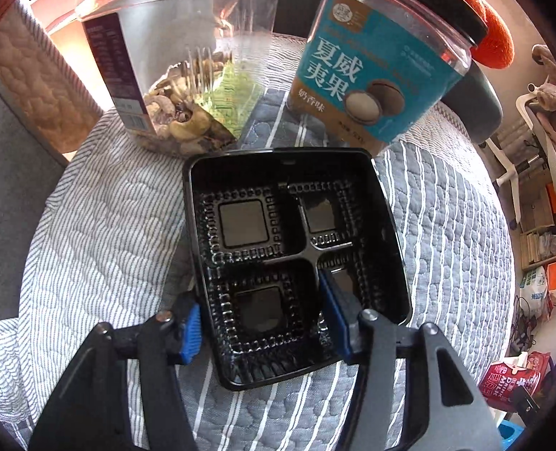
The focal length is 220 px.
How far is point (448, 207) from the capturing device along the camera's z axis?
187 millimetres

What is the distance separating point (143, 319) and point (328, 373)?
127 mm

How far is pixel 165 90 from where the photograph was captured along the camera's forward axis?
96 millimetres

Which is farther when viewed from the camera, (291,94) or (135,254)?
(291,94)

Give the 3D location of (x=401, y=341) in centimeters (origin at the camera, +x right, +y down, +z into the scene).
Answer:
(4.8, 4.5, 6.7)

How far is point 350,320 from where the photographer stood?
0.08m

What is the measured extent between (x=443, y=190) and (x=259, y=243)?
0.21 m

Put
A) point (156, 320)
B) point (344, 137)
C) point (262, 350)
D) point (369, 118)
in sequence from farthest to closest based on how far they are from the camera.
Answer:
point (344, 137)
point (369, 118)
point (262, 350)
point (156, 320)

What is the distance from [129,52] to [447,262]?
29.1cm

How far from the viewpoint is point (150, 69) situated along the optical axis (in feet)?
0.25

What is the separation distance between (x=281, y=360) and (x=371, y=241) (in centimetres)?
8.6

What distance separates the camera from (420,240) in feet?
0.56

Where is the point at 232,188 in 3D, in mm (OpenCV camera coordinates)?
(-25, -20, 119)

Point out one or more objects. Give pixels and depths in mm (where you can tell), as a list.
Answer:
- black plastic tray (292, 254): 111 mm
- clear nut jar (173, 82)
- teal-labelled jar (375, 74): 97 mm

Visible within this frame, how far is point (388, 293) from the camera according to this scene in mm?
120

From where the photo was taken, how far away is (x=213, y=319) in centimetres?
9.2

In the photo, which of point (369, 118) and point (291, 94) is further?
point (291, 94)

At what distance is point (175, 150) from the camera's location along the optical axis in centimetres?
13.5
